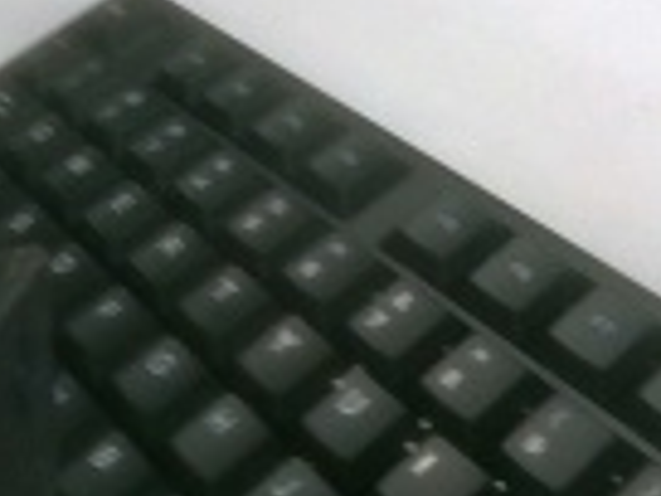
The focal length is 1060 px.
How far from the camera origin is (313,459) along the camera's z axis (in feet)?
0.590

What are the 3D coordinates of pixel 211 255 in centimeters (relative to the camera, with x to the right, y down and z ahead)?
(-2.4, 0.1, 21.2)

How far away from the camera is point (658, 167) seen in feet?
0.778

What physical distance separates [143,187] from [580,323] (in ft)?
0.338

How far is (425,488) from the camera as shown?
16.8 cm

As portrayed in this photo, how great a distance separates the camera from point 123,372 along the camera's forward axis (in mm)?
196

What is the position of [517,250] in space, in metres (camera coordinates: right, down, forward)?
(0.034, 0.000, 0.197)

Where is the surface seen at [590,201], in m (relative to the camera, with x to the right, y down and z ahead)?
(0.057, -0.010, 0.234)

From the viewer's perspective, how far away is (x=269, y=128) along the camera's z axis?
232mm

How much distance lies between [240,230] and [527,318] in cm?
6.1

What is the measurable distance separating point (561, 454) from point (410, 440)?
0.082 feet

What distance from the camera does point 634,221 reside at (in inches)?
8.96

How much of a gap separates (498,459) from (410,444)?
0.015 m

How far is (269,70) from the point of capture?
0.250 m

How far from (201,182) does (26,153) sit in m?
0.048

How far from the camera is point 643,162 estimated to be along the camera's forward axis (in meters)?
0.239

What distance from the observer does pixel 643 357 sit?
17.9 cm

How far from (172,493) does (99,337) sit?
3.9 centimetres
